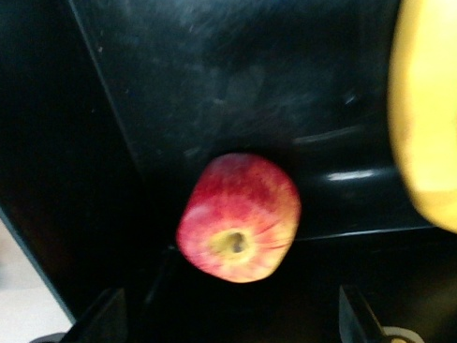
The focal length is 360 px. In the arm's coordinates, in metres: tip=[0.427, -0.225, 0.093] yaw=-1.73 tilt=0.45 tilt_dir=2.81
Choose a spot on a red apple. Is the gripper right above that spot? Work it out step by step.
Red apple: pixel (240, 218)
Going straight down, the gripper lands at: (243, 239)
Offset right in the image: about -0.001 m
Offset up in the image: about 0.014 m
Image right, in the arm's axes = (cos(yaw), sin(yaw)) = (cos(-1.73), sin(-1.73)) = (-0.159, -0.987)
Image up, in the arm's axes = (-sin(yaw), cos(yaw)) = (0.987, -0.159)
Move = offset right * image right + offset up * image up = -0.001 * (-0.159, -0.987) + 0.014 * (0.987, -0.159) = (0.014, -0.001) m
Goal = tip + move = (0.427, -0.225) + (0.014, -0.001) = (0.441, -0.226) m
Distance to move = sqrt(0.014^2 + (-0.001)^2) = 0.014 m
Lined up (within 0.02 m)? 0.014 < 0.02, so yes
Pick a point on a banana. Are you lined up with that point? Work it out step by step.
Banana: pixel (442, 88)
Going straight down, the gripper lands at: (243, 239)
Offset right in the image: about 0.097 m
Offset up in the image: about 0.075 m
Image right, in the arm's axes = (cos(yaw), sin(yaw)) = (cos(-1.73), sin(-1.73)) = (-0.159, -0.987)
Image up, in the arm's axes = (-sin(yaw), cos(yaw)) = (0.987, -0.159)
Move = offset right * image right + offset up * image up = 0.097 * (-0.159, -0.987) + 0.075 * (0.987, -0.159) = (0.059, -0.108) m
Goal = tip + move = (0.427, -0.225) + (0.059, -0.108) = (0.486, -0.333) m
Distance to move = sqrt(0.059^2 + (-0.108)^2) = 0.123 m
Lined up (within 0.02 m)? 0.123 >= 0.02, so no
